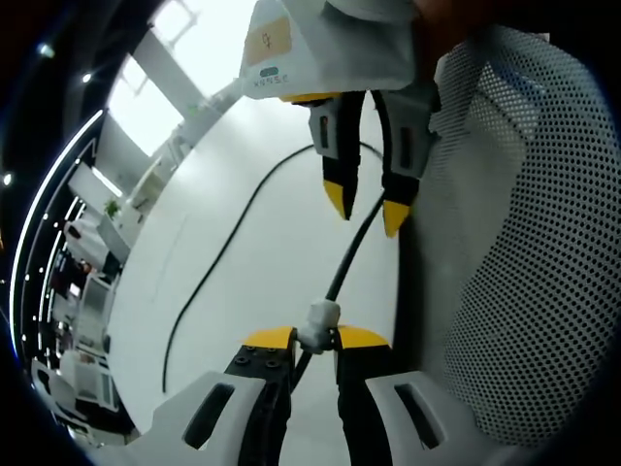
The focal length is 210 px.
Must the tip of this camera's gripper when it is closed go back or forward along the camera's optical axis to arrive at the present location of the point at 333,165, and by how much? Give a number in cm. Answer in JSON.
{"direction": "forward", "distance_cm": 3.1}

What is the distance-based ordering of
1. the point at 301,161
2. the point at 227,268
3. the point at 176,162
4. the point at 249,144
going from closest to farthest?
the point at 227,268 → the point at 301,161 → the point at 249,144 → the point at 176,162

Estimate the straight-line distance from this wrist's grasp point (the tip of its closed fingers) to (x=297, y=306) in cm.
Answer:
13.6

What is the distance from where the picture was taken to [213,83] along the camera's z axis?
1.89 metres

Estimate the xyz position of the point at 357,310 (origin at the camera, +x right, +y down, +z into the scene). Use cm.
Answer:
(4.8, 8.3, 21.3)

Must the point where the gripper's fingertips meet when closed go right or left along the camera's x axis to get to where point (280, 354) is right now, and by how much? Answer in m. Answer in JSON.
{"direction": "left", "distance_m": 0.018}

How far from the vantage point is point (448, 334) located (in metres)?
0.15

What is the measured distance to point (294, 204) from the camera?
34.8cm

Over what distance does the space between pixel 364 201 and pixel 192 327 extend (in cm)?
36.9

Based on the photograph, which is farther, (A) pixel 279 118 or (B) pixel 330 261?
(A) pixel 279 118

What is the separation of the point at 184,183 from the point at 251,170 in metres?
0.50

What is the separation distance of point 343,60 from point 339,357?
0.378 ft

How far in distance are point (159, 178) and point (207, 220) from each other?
3.03 metres

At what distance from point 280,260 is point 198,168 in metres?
0.74

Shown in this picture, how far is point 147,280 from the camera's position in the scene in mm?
488

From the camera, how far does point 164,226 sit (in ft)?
2.04

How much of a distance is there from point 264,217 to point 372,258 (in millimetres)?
211

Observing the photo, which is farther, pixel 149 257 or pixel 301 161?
pixel 149 257

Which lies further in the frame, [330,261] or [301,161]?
[301,161]

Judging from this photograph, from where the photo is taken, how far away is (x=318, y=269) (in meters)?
0.26

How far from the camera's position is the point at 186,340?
0.29 m

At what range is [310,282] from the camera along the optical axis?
25.7 centimetres

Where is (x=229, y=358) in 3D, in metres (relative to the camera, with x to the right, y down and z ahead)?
(-0.123, 0.180, 0.241)

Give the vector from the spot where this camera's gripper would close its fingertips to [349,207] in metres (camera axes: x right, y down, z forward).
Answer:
(0.027, -0.082, 0.058)

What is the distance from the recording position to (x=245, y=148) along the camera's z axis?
611 mm

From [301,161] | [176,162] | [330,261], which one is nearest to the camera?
[330,261]

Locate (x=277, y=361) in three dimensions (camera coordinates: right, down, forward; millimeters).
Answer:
(-16, 54, 74)
